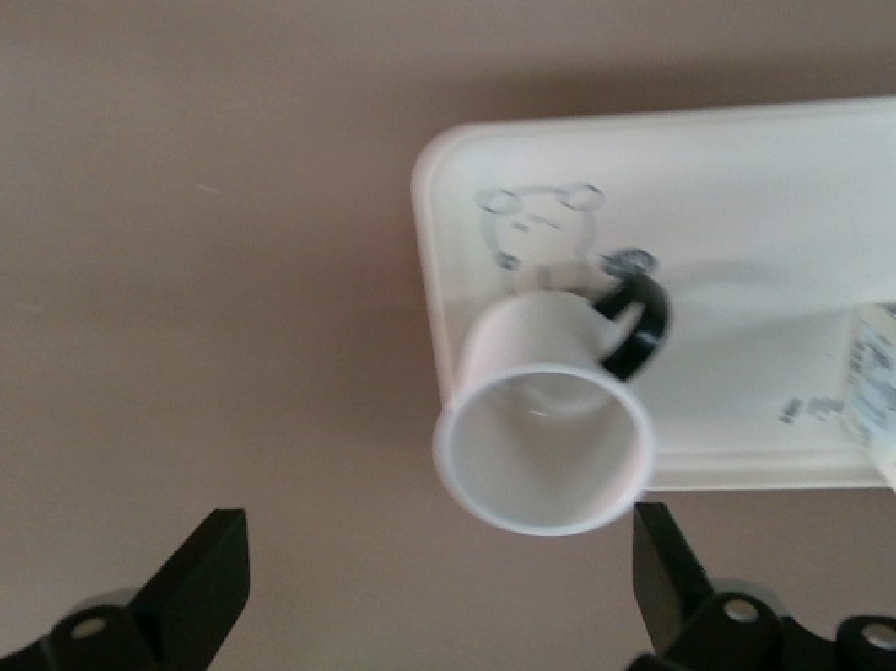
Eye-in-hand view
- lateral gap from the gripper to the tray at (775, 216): 153 mm right
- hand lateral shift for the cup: 41 mm right
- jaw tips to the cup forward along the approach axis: 196 mm
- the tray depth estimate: 322 mm
